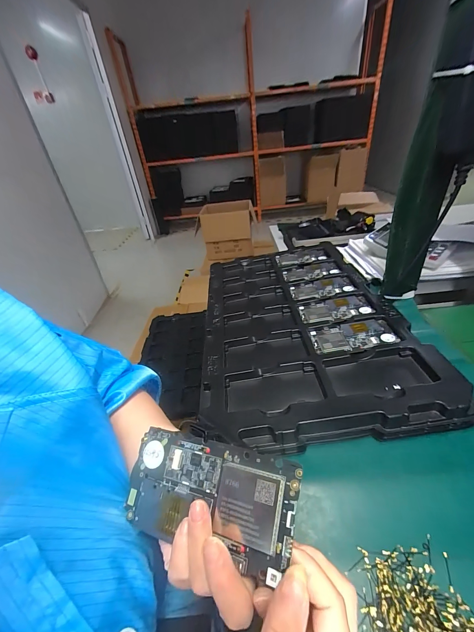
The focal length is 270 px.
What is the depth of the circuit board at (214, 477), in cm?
17.9
